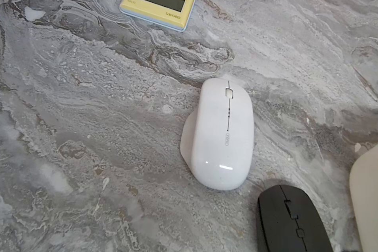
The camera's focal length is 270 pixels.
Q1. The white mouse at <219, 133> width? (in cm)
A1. About 7.0 cm.

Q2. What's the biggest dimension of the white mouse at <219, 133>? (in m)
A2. About 0.103 m.

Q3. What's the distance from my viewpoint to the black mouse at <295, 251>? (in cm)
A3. About 20.6 cm.

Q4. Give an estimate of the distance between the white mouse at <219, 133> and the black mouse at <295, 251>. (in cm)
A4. About 10.6 cm.

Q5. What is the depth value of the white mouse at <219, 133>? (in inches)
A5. About 9.3 in.

